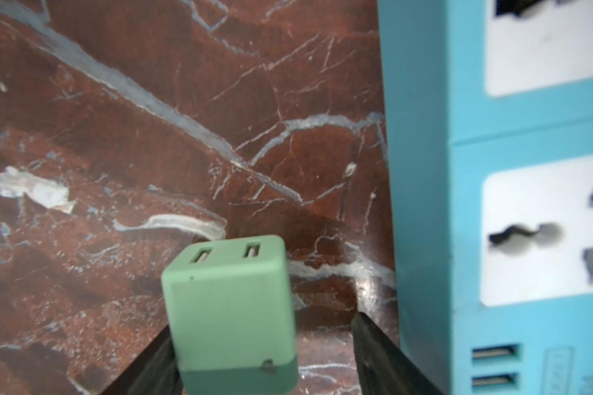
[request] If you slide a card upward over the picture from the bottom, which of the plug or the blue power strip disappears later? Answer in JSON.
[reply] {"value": "the blue power strip"}
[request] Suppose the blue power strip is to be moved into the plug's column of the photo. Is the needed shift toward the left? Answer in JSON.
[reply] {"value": "yes"}
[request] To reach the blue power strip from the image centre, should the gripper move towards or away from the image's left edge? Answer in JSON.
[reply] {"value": "away from"}
